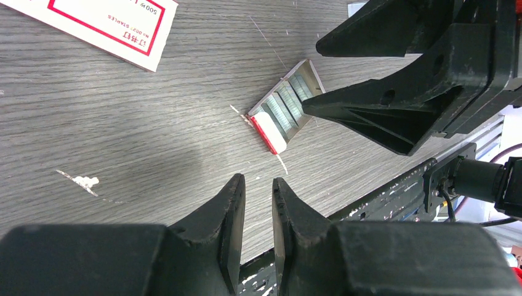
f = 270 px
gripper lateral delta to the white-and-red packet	left 63 millimeters
